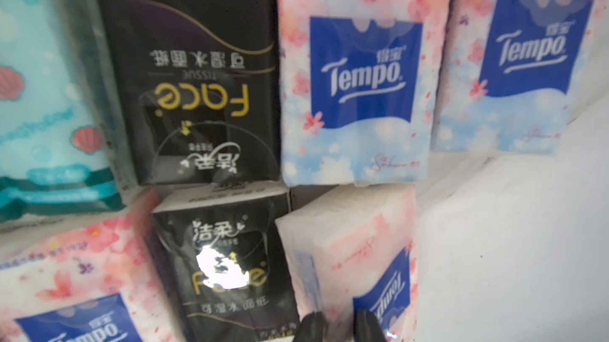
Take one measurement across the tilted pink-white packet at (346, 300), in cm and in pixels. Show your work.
True span: about 4.8 cm
Edge pixels: (299, 312), (416, 283)
Span in the image = sqrt((416 - 299)^2 + (312 - 283)^2) = 121 px
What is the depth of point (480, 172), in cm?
13.6
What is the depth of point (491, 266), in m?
0.16
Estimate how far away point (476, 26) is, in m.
0.09
